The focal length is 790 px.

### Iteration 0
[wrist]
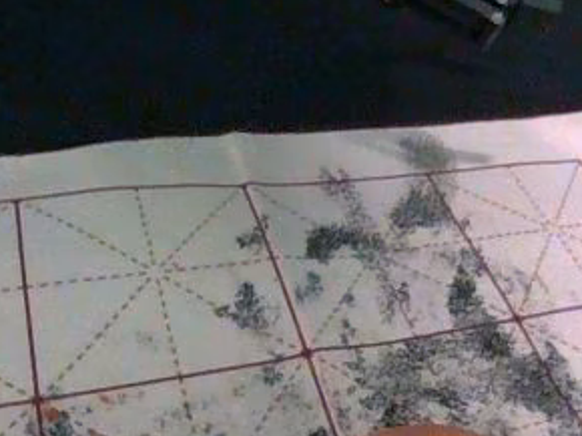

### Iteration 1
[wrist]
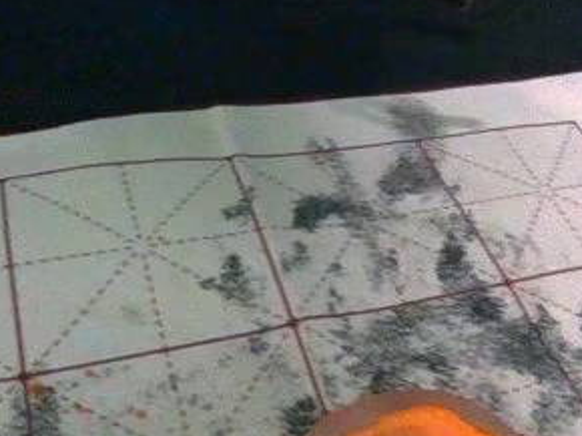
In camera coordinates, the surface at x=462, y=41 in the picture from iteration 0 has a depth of 20.3 in.
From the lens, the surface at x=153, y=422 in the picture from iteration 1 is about 10.9 in away.
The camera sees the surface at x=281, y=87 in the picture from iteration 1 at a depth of 16.7 in.
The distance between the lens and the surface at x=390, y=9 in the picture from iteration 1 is 19.6 in.
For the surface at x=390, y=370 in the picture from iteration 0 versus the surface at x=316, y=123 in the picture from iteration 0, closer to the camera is the surface at x=390, y=370 in the picture from iteration 0.
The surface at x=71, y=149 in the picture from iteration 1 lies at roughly 14.6 in from the camera.
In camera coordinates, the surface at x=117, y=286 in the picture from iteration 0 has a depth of 12.7 in.
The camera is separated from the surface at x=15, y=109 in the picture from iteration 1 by 15.2 in.
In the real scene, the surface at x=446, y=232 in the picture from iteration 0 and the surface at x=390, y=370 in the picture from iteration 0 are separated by 3.6 in, point to point.
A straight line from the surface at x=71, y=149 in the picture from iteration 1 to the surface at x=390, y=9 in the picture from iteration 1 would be 9.0 in long.
